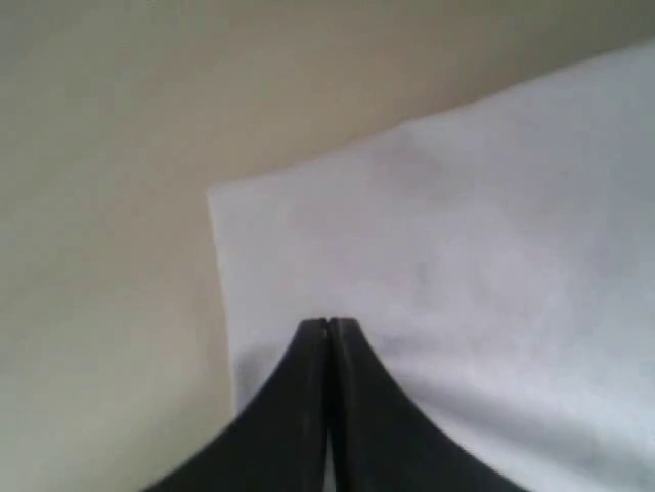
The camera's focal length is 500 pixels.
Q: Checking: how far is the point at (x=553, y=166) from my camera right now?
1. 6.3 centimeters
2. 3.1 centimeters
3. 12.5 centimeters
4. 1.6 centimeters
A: 3
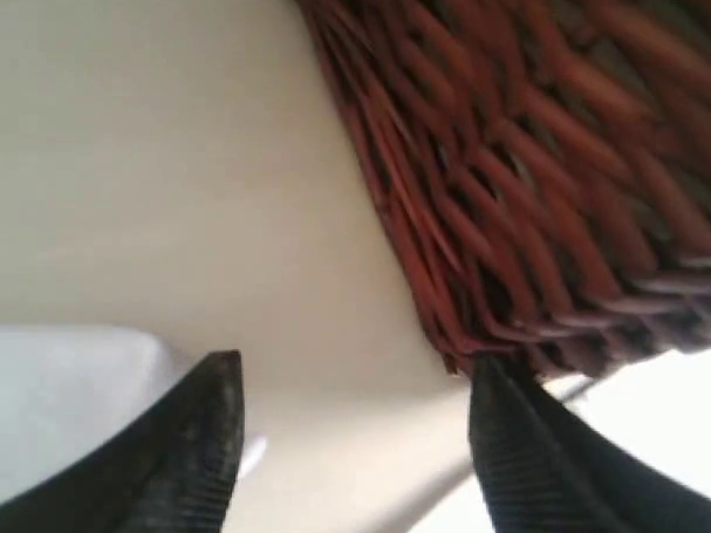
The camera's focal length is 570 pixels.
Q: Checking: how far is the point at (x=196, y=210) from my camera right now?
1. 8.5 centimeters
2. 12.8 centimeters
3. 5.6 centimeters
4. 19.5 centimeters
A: 4
